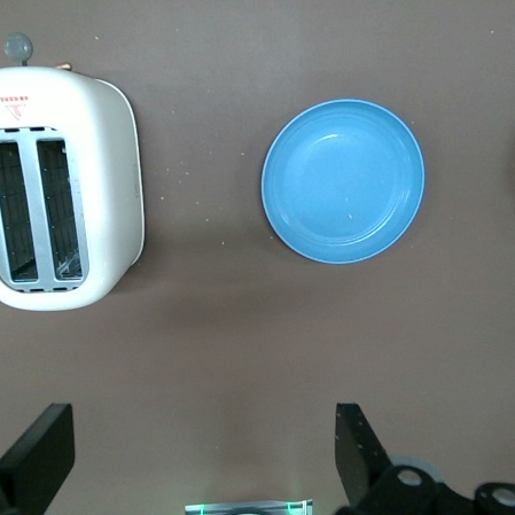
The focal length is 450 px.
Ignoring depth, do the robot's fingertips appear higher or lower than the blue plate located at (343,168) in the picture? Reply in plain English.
The robot's fingertips are lower in the picture.
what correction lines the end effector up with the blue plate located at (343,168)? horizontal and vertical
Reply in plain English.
To line the gripper up with the blue plate located at (343,168), it should move 145 mm right and 123 mm up.
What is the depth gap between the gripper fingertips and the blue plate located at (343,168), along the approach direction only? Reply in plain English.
Ignoring sideways offset, the blue plate located at (343,168) is ahead of the fingertips along the approach axis by 399 mm.
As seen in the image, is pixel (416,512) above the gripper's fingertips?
No.
